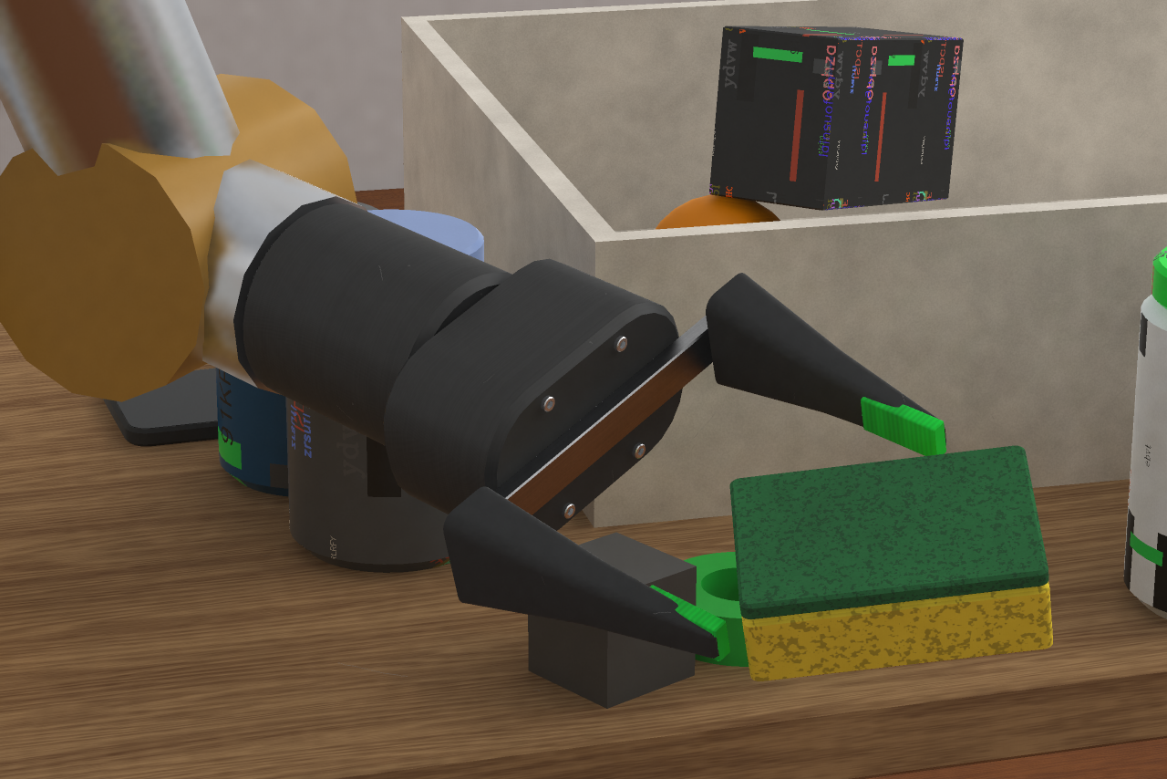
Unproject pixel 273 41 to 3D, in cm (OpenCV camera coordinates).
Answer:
(-41.2, -46.1, 419.9)

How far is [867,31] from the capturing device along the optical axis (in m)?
1.49

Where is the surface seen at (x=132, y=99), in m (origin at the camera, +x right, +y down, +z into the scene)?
(-0.148, -0.095, 1.036)

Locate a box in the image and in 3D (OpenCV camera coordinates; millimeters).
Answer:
(834,116), at (112, -122, 1409)

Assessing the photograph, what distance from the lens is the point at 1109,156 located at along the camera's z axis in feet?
5.61

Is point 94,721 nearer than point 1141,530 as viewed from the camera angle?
Yes

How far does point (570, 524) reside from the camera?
127.8 centimetres

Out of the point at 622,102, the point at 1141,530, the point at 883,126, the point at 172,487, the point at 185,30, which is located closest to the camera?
the point at 185,30

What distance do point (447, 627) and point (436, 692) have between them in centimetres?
5.8

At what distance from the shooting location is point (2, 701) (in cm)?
111.9

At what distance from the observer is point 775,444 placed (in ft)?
4.21

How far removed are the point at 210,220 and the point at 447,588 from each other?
0.744ft

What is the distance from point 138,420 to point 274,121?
30.0 centimetres

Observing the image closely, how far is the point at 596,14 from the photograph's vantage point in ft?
5.29

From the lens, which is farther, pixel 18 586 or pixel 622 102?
pixel 622 102

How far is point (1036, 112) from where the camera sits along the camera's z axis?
1.69 m

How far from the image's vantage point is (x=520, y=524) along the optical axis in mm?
933

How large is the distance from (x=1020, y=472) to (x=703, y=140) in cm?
75.0
